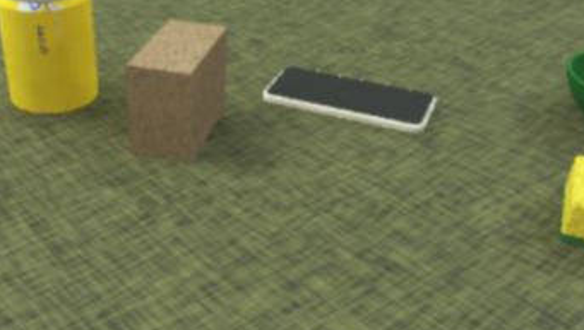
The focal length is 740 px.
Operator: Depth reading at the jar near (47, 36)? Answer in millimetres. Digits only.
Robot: 613
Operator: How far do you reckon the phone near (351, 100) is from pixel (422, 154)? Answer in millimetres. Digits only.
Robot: 96
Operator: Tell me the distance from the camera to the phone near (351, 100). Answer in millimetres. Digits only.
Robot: 708
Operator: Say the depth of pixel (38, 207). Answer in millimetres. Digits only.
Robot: 538
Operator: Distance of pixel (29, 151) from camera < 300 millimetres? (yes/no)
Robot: No.
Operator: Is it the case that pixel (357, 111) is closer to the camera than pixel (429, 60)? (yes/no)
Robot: Yes.
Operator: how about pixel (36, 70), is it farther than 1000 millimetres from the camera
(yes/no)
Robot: No.
